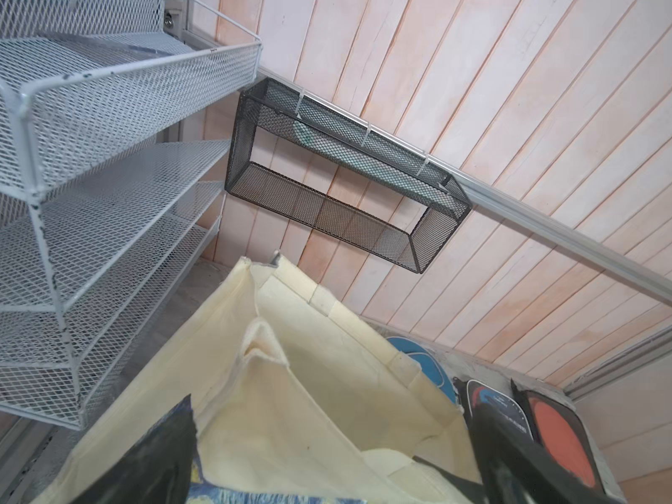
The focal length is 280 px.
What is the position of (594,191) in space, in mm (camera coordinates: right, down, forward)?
(478, -105, 527)

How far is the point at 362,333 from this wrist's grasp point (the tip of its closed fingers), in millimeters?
265

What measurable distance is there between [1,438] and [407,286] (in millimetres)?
685

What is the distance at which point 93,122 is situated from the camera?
141mm

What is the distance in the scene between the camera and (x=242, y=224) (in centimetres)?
59.2

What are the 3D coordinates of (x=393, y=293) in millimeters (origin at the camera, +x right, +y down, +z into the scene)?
(138, 94, 677)

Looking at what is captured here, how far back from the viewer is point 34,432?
35.1 centimetres

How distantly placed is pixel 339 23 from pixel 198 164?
10.95 inches

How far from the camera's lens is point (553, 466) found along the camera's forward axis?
2.54 inches

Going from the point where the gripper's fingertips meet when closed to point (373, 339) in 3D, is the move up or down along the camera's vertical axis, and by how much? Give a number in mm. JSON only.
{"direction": "down", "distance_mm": 52}

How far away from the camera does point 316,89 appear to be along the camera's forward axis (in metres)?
0.457

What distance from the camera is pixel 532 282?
644 mm

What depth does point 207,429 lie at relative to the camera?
0.168 metres

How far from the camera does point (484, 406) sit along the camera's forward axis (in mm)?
88

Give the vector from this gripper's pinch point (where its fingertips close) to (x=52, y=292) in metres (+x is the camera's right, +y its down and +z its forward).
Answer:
(-0.154, -0.032, 0.057)

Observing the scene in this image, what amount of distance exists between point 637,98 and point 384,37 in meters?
0.401

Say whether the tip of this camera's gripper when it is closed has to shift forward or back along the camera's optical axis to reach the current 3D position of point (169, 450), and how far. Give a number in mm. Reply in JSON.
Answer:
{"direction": "back", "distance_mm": 17}

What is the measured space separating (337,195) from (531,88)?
34.4 centimetres

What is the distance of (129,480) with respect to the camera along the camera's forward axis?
0.064 m

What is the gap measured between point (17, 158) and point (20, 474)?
0.423 m

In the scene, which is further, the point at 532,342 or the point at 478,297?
the point at 532,342

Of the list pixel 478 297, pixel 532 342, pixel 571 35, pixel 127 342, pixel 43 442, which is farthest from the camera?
pixel 532 342

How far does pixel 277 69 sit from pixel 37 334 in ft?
1.379

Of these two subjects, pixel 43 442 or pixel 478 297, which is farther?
pixel 478 297

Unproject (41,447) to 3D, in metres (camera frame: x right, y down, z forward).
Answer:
(-0.363, 0.225, 0.339)

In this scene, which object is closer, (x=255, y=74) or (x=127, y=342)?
(x=127, y=342)

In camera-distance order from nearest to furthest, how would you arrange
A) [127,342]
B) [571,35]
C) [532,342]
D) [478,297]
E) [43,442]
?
[127,342] < [43,442] < [571,35] < [478,297] < [532,342]
